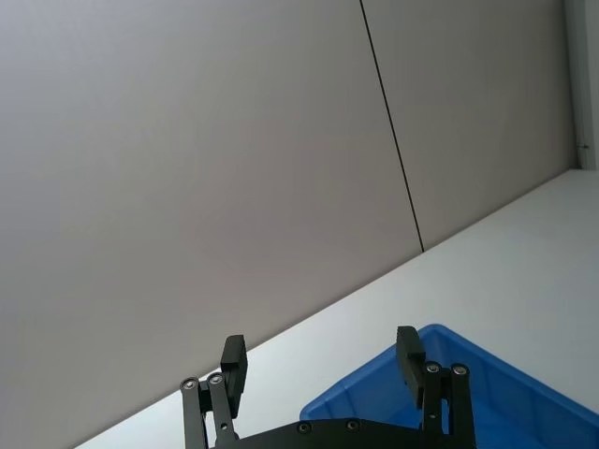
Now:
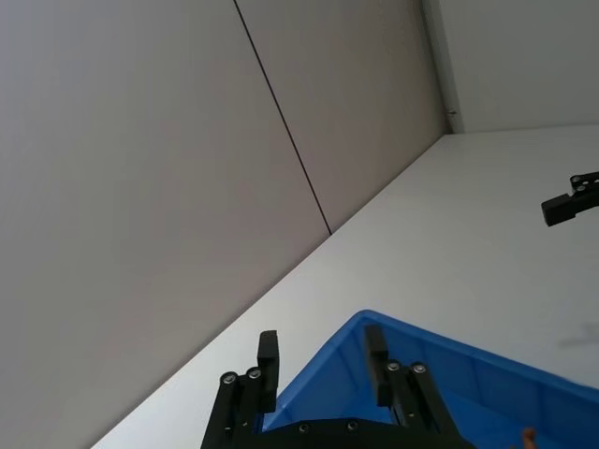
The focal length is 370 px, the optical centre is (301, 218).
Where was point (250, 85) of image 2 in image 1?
[368, 102]
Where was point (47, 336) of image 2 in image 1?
[173, 286]
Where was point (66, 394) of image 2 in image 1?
[179, 335]
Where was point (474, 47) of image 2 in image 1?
out of view
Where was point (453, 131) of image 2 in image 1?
[581, 166]
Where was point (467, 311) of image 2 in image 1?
[548, 351]
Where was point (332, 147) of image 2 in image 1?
[439, 167]
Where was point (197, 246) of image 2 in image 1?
[298, 239]
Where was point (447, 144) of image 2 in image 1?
[572, 179]
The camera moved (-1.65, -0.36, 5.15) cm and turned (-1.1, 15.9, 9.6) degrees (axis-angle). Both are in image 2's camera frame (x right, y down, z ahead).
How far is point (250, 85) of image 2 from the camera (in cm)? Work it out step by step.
In image 1: (368, 102)
Lens distortion: small
Without the rotation = (368, 102) rotated by (1.1, -15.9, -9.6) degrees = (244, 94)
Shift in y = 94 - 85 = 9 px, too small to triangulate
Depth by eye ≈ 55.2 cm
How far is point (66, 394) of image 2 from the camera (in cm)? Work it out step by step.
In image 1: (179, 335)
Lens distortion: small
Without the rotation = (179, 335) rotated by (1.1, -15.9, -9.6) degrees = (77, 373)
Shift in y = 373 - 394 = -21 px
Pixels from centre = 373 - 218 = 155 px
Depth = (focal length · move down - pixels from centre · move ahead) / shift = (370 · (-0.36) - 155 · 5.15) / (-21) = (-133.2 - 798.25) / (-21) = -931.45 / (-21) = 44.4 cm
